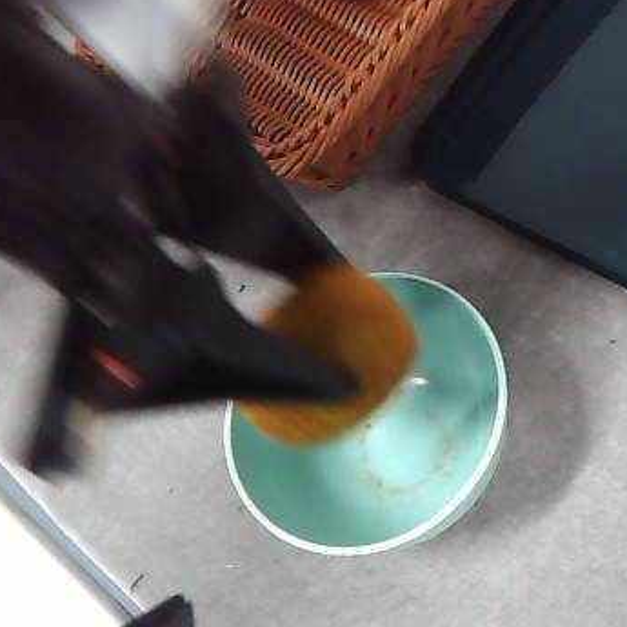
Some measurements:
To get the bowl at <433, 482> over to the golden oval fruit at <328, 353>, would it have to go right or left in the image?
Left
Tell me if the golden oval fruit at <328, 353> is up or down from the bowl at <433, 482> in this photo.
Up
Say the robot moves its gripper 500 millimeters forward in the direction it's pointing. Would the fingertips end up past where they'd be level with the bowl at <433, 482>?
Yes
